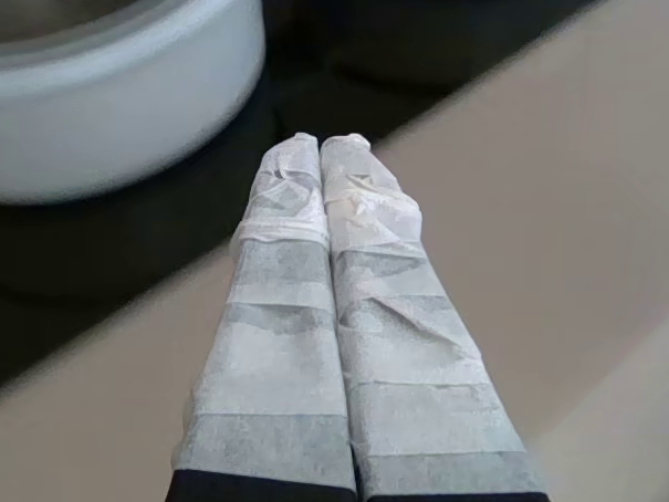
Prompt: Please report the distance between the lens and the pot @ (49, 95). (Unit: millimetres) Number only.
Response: 418

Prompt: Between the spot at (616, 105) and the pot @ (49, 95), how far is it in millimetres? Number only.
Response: 414

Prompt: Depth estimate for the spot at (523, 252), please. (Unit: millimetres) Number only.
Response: 475

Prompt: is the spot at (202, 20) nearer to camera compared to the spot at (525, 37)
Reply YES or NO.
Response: YES.

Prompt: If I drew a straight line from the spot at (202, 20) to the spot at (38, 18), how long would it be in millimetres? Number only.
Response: 254

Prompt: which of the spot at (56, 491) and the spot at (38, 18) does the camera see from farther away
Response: spot at (38, 18)

